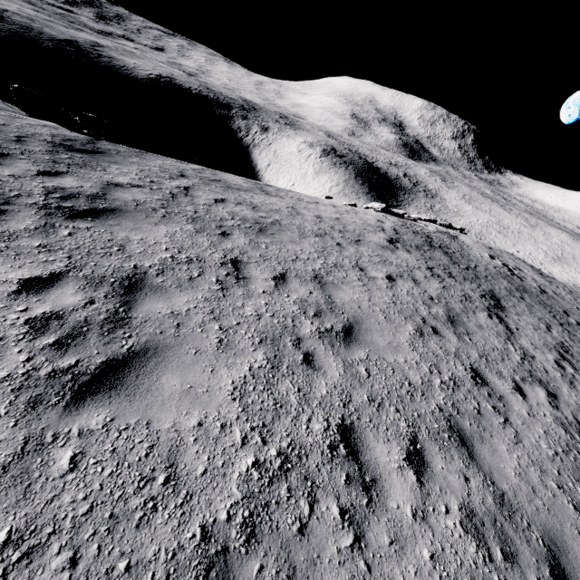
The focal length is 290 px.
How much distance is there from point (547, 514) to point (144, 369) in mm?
5822

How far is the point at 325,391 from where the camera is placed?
4.38 m

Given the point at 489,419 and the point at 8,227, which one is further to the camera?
the point at 489,419

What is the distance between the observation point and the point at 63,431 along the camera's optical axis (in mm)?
2797

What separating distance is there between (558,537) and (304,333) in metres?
4.35

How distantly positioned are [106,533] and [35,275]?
3.58 metres

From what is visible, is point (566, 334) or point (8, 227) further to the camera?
point (566, 334)

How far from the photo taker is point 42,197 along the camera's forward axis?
5.81m

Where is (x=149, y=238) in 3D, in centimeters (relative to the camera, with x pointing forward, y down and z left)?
(598, -106, 290)

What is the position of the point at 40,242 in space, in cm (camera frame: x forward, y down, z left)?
(476, -78, 410)

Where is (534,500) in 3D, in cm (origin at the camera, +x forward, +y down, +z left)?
(414, 301, -349)

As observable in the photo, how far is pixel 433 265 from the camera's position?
11.8 m

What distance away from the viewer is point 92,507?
245cm

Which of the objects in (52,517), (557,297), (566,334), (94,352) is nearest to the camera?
(52,517)

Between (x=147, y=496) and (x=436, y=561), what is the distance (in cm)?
303

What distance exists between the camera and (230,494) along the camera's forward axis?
113 inches

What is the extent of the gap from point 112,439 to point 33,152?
8024 millimetres

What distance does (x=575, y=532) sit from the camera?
3.96 meters

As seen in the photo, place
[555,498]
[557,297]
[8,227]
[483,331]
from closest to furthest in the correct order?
[555,498]
[8,227]
[483,331]
[557,297]

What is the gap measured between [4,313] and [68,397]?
4.99 ft

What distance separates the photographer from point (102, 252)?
5117mm

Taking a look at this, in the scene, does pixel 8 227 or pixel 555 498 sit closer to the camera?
pixel 555 498

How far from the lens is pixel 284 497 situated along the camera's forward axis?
3025 mm
